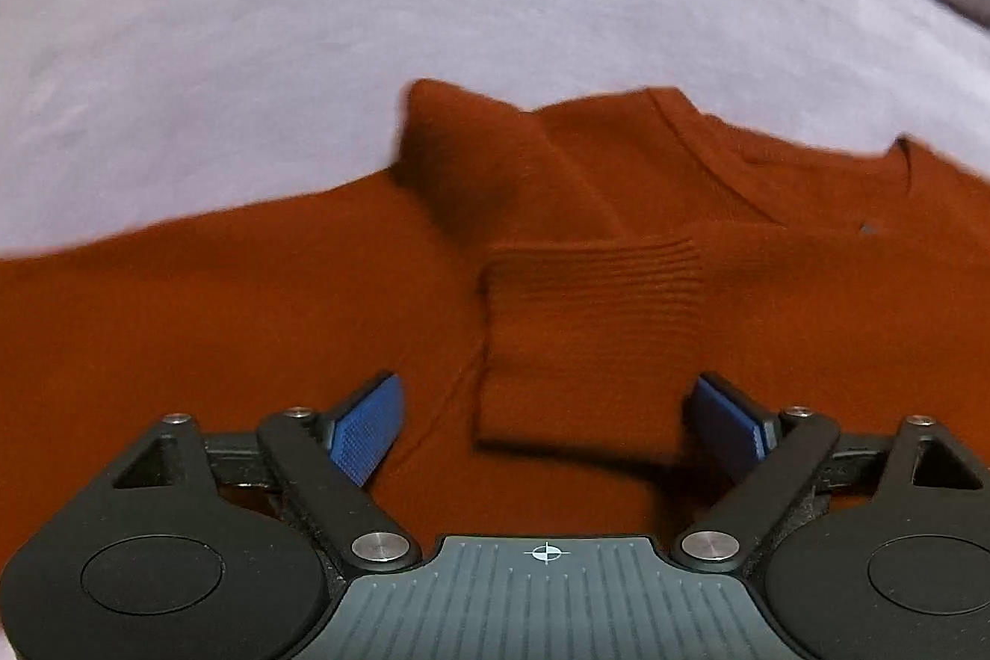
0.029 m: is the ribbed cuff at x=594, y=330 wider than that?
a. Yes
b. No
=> a
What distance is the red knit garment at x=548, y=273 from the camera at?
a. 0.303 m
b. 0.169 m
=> b
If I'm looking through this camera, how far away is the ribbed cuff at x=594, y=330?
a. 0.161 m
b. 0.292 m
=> a
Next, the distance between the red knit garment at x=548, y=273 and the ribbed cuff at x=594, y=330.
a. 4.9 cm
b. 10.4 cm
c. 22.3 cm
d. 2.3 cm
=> d
